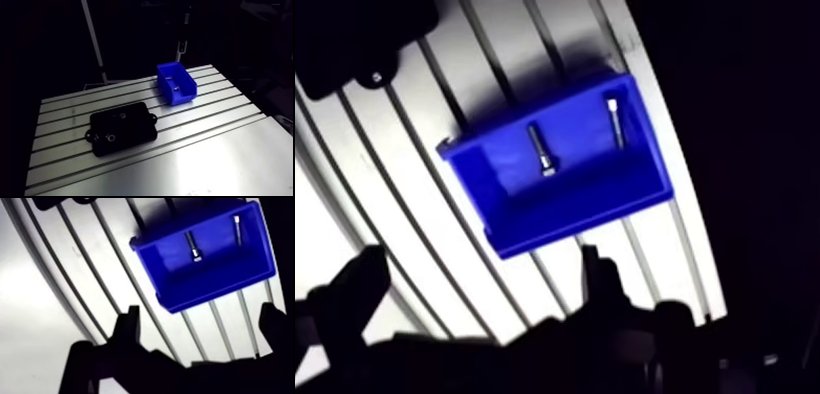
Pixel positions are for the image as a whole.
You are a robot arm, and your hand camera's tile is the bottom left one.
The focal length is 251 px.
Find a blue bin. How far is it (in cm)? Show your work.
Pixel: (221, 280)
Endpoints: (188, 209), (221, 296)
Span in the image = √((221 - 188)² + (296 - 209)²) = 93 px
Physical span ≈ 12.9 cm
Distance from the camera = focal length · physical span / span in the image = 251 · 12.9 / 93 = 34.8 cm
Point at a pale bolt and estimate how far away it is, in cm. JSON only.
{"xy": [237, 225], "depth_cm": 33.3}
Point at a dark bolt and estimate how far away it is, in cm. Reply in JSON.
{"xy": [193, 246], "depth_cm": 35.1}
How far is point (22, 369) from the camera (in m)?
0.482
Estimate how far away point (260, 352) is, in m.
0.455
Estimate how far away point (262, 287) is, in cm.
38.8
